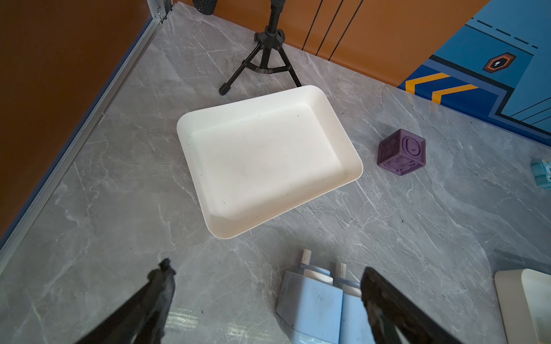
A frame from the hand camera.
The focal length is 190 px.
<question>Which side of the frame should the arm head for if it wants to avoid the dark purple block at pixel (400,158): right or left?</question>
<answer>left</answer>
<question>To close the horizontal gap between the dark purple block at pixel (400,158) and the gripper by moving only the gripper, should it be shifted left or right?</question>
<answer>right</answer>
